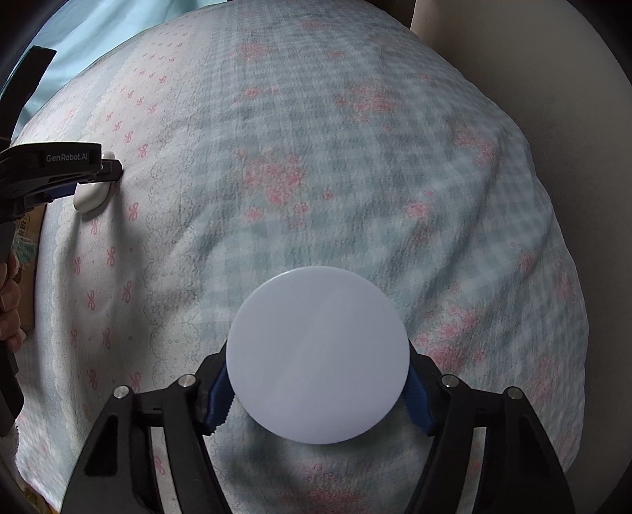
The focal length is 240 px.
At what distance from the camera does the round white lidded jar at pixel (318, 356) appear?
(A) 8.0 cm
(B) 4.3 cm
A

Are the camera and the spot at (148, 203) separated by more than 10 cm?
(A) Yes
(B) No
A

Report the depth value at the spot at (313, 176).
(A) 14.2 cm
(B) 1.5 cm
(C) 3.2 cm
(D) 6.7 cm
A

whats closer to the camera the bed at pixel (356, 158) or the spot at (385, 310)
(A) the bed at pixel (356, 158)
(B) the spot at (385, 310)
B

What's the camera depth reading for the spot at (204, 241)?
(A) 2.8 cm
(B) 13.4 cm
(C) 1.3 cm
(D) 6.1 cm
B

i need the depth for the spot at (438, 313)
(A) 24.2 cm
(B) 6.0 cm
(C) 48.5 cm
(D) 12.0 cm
D

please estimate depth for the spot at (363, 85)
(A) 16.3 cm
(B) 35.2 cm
A

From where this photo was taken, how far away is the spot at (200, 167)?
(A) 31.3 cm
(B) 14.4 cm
B

